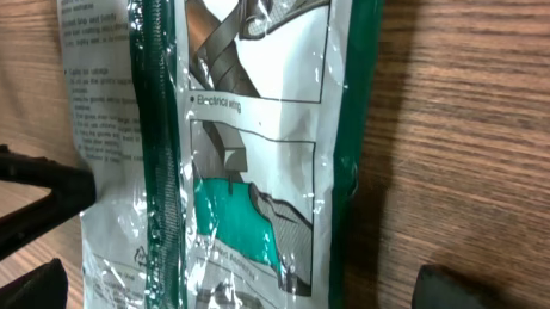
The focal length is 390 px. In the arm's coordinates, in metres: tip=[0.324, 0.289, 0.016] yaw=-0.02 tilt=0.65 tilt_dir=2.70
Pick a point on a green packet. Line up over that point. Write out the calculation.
Green packet: pixel (218, 18)
Spot straight below the gripper: (262, 266)
Error right in the picture ≈ -0.012 m
Error up in the picture ≈ 0.064 m
Picture right, in the arm's axes = (cos(yaw), sin(yaw)) = (cos(-0.02), sin(-0.02)) = (1.000, -0.020)
Picture up, in the arm's axes = (-sin(yaw), cos(yaw)) = (0.020, 1.000)
Move = error right × picture right + error up × picture up = -0.012 × (1.000, -0.020) + 0.064 × (0.020, 1.000) = (-0.011, 0.064) m
Goal = tip + move = (0.324, 0.289) + (-0.011, 0.064) = (0.313, 0.353) m
Length of the move = √((-0.011)² + 0.064²) = 0.065 m
Already lined up (within 0.02 m)? 0.065 ≥ 0.02, so no
